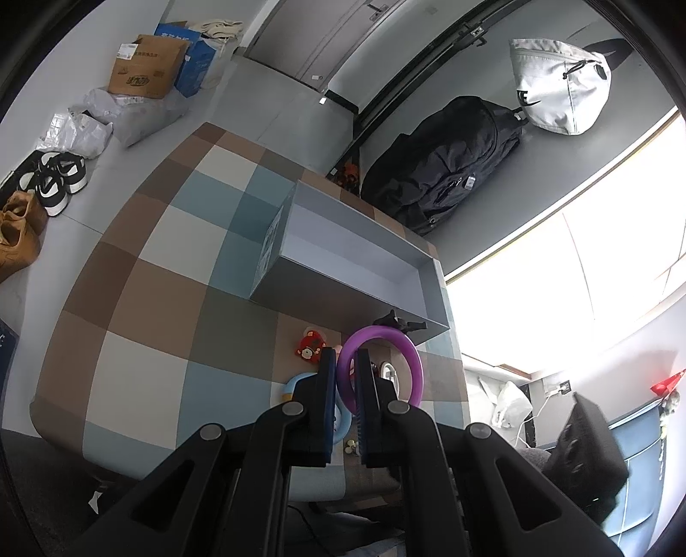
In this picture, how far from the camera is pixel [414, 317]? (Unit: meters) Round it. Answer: 0.22 meters
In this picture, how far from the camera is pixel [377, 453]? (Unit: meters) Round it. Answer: 0.06 meters
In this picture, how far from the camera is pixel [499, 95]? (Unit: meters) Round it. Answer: 0.53 meters
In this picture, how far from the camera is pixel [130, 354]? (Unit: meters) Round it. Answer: 0.13 meters
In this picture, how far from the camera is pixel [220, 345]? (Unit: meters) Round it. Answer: 0.17 meters
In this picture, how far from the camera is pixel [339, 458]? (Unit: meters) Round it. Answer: 0.18 meters
